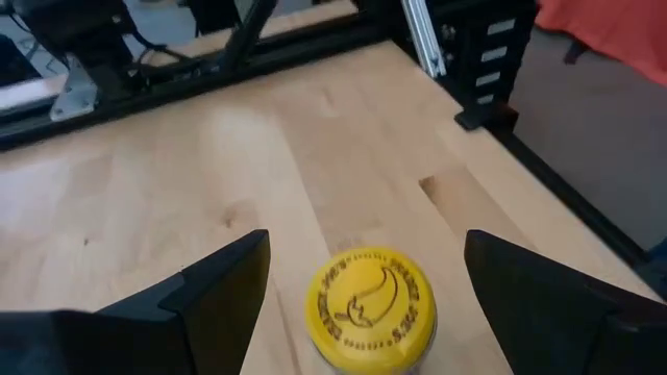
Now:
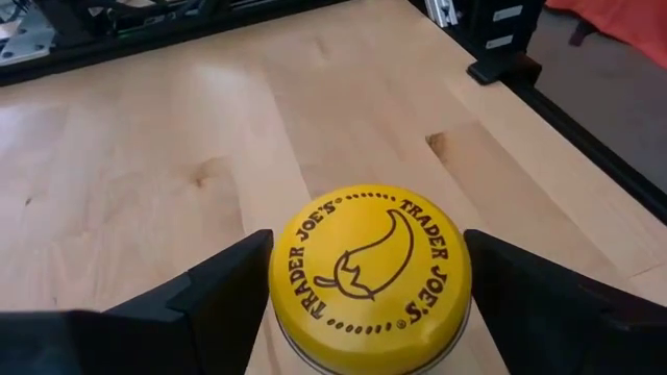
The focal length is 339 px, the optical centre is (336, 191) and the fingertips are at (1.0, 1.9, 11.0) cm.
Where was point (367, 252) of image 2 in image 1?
[368, 297]
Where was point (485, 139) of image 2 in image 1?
[469, 181]
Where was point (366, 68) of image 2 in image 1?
[367, 117]
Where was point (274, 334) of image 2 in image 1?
[297, 347]
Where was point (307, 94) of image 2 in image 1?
[318, 141]
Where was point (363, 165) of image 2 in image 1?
[367, 205]
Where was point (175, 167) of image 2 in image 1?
[207, 209]
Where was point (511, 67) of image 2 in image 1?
[492, 115]
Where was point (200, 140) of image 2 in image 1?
[226, 183]
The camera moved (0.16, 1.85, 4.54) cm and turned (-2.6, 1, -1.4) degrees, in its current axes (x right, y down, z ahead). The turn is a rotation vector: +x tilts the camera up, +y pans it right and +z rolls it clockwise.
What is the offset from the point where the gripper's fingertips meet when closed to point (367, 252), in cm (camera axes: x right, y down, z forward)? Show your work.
Match in image 1: (368, 297)
Lens distortion: small
Corrected for the turn = (368, 297) rotated by (2.6, -1, 1.4) degrees = (359, 281)
Shift in y = 281 - 252 = 29 px
Pixels from centre = 281 - 191 = 90 px
Depth = (focal length · move down - pixels from centre · move ahead) / shift = (339 · 1.85 - 90 · 4.54) / 29 = (627.15 - 408.6) / 29 = 218.55 / 29 = 7.5 cm
Right of the camera = (x - centre x) · depth / focal length = (367 - 336) · 7.5 / 339 = 0.7 cm
Down from the camera = (y - centre y) · depth / focal length = (252 - 191) · 7.5 / 339 = 1.3 cm
Offset = (right, down, depth) - fingertips = (0.7, 1.3, 7.5) - (1.0, 1.9, 11.0) = (-0.3, -0.6, -3.5) cm
Would the fingertips close on that exact spot? maybe
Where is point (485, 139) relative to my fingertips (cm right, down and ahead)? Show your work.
Match in image 1: (469, 181)
Lens distortion: small
Corrected for the turn = (469, 181) rotated by (2.6, -1, 1.4) degrees = (463, 169)
Shift in y = 169 - 139 = 30 px
Pixels from centre = 169 - 191 = -22 px
Depth = (focal length · move down - pixels from centre · move ahead) / shift = (339 · 1.85 - (-22) · 4.54) / 30 = (627.15 - (-99.88)) / 30 = 727.03 / 30 = 24.2 cm
Right of the camera = (x - centre x) · depth / focal length = (485 - 336) · 24.2 / 339 = 10.6 cm
Down from the camera = (y - centre y) · depth / focal length = (139 - 191) · 24.2 / 339 = -3.7 cm
Offset = (right, down, depth) - fingertips = (10.6, -3.7, 24.2) - (1.0, 1.9, 11.0) = (9.6, -5.6, 13.2) cm
Would the fingertips close on that exact spot? no
